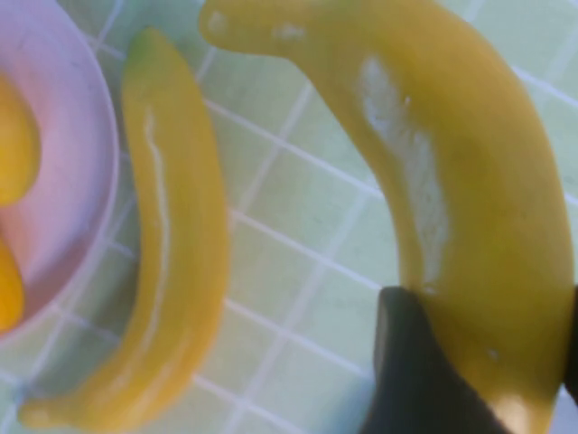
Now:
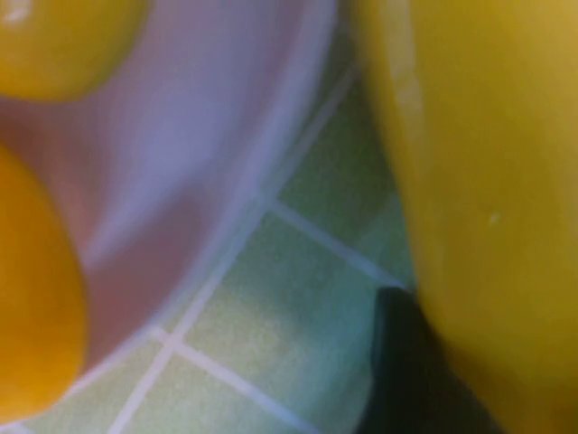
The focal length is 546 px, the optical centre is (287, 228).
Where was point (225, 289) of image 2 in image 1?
[86, 307]
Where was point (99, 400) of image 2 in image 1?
[25, 377]
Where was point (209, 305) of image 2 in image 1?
[79, 317]
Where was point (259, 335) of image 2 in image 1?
[107, 331]
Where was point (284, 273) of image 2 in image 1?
[115, 295]
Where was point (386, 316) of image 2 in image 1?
on the gripper
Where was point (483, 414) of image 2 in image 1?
on the gripper
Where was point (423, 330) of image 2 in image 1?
on the gripper
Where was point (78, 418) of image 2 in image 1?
[14, 388]
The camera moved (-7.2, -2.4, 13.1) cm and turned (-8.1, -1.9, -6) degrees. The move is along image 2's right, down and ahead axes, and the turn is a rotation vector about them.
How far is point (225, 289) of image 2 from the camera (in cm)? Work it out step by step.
Match in image 1: (86, 307)
Lens distortion: small
Without the rotation = (86, 307) rotated by (8.1, 1.9, 6) degrees = (105, 209)
Disparity in x = 105 - 225 = -120 px
Pixels from centre = 105 - 287 = -182 px
Depth = (focal length × move right - pixels from centre × move ahead) / disparity = (546 × (-7.2) - (-182) × 13.1) / (-120) = (-3931.2 - (-2384.2)) / (-120) = -1547 / (-120) = 12.9 cm
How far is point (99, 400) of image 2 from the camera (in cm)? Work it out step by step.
Match in image 1: (25, 377)
Lens distortion: small
Without the rotation = (25, 377) rotated by (8.1, 1.9, 6) degrees = (43, 269)
Disparity in y = 269 - 400 = -131 px
Pixels from centre = 269 - 228 = 41 px
Depth = (focal length × move down - pixels from centre × move ahead) / disparity = (546 × (-2.4) - 41 × 13.1) / (-131) = (-1310.4 - 537.1) / (-131) = -1847.5 / (-131) = 14.1 cm
